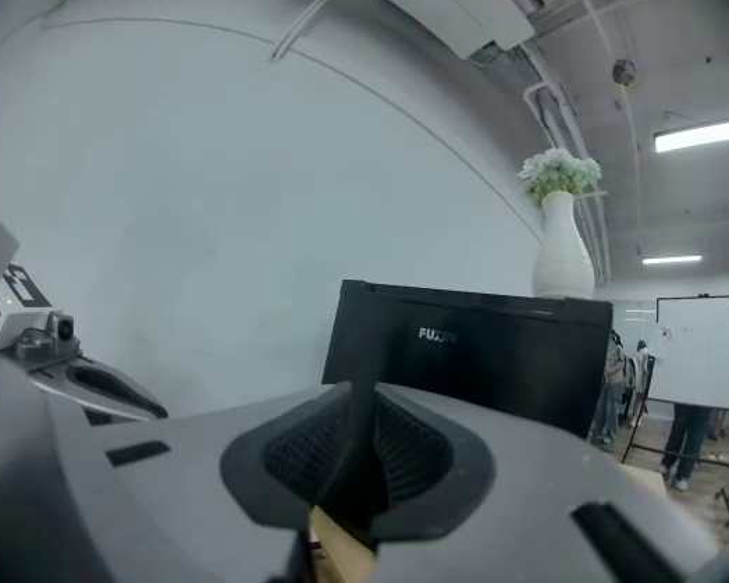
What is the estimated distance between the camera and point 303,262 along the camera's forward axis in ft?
2.071

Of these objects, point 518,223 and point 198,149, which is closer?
point 198,149

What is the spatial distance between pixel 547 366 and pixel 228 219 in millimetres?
736

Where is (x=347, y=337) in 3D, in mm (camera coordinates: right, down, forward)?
(-31, 82, 370)

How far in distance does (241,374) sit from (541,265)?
75.7 cm

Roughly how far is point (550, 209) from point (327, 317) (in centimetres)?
63.6

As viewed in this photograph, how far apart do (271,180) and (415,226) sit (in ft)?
1.916

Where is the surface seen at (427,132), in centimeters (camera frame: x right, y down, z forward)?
(33.4, -82.6, 90.9)

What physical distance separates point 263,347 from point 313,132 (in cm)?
74.1

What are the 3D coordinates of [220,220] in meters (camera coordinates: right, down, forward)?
(-0.408, -0.198, 0.506)

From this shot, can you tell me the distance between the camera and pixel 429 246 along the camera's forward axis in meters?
0.898

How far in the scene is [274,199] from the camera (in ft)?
1.897

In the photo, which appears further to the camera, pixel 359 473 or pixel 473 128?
pixel 473 128

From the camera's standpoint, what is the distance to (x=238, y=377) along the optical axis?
538 millimetres

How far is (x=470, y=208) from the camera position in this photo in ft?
3.517

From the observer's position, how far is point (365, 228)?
0.736 metres

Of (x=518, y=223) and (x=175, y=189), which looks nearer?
(x=175, y=189)

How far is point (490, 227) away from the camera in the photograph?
1.178m

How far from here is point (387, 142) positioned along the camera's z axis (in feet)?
2.566

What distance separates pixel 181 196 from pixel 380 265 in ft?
2.235

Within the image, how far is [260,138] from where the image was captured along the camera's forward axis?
541mm

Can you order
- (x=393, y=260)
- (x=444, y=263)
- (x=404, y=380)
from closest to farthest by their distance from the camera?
(x=404, y=380), (x=393, y=260), (x=444, y=263)

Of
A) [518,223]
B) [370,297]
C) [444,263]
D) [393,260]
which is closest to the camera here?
[370,297]
